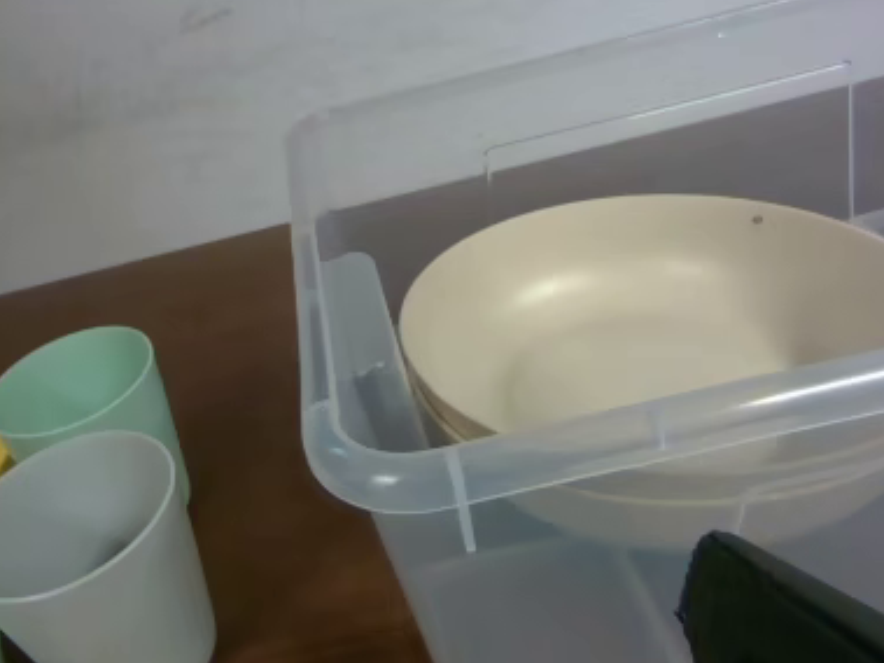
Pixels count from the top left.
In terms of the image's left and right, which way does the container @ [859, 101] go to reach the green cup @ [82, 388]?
left
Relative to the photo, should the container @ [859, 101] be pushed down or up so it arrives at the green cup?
down
